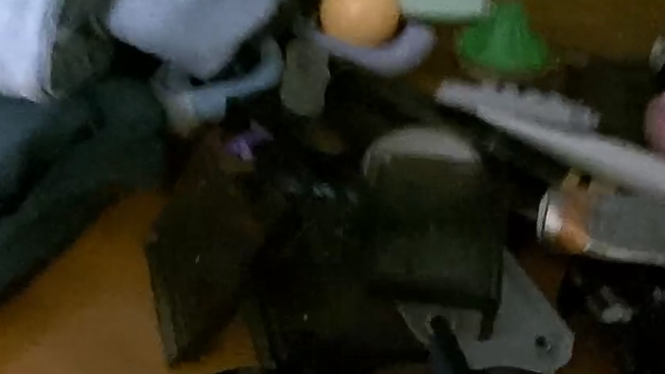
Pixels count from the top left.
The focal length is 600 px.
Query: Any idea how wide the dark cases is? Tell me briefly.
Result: 4.5 cm, roughly.
